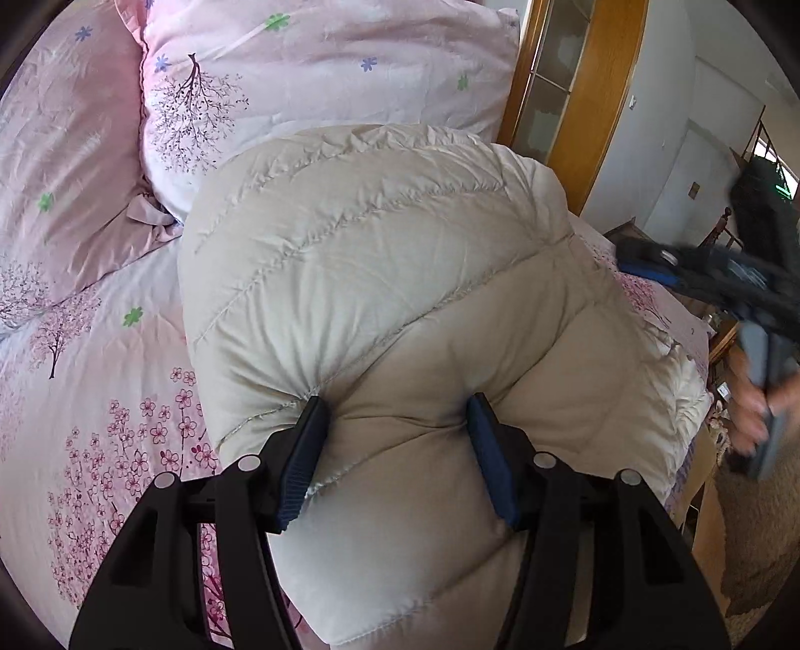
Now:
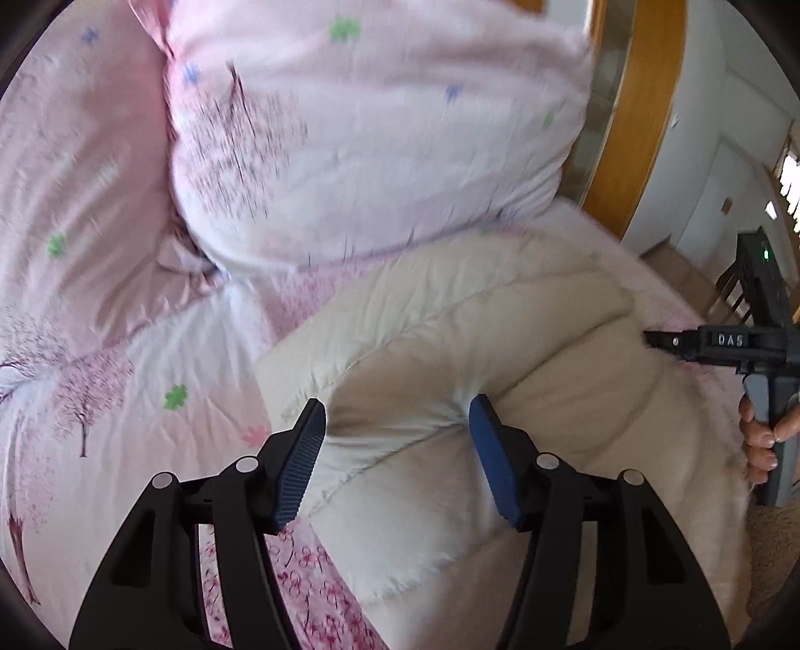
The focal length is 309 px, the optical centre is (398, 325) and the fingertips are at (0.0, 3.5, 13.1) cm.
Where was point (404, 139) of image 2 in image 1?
[325, 104]
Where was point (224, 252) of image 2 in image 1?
[181, 205]
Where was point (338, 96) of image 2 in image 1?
[272, 73]
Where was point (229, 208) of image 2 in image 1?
[186, 166]
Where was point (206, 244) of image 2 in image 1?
[166, 199]
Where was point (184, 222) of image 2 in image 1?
[150, 182]
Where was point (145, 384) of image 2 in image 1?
[109, 311]
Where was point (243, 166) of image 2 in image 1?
[198, 132]
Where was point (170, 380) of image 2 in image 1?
[130, 306]
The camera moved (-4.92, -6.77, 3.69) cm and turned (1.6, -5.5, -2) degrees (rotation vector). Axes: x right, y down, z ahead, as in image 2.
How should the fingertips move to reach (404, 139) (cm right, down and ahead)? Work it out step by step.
Match in image 1: (325, 104)
Lens distortion: too large to triangulate
Estimated depth ≈ 25.3 cm
Right of the camera ≈ 0.6 cm
Down from the camera ≈ -17.5 cm
From the fingertips = (right, down, depth) − fingertips = (0.6, -17.5, 25.3) − (0.0, 3.5, 13.1) = (0.6, -21.0, 12.2) cm
Between the fingers? no
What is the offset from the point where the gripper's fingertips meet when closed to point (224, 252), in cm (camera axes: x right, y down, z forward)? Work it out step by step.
Match in image 1: (181, 205)
Lens distortion: too large to triangulate
Estimated depth ≈ 26.3 cm
Right of the camera ≈ -17.1 cm
Down from the camera ≈ -7.1 cm
From the fingertips = (right, down, depth) − fingertips = (-17.1, -7.1, 26.3) − (0.0, 3.5, 13.1) = (-17.1, -10.6, 13.2) cm
Between the fingers? no
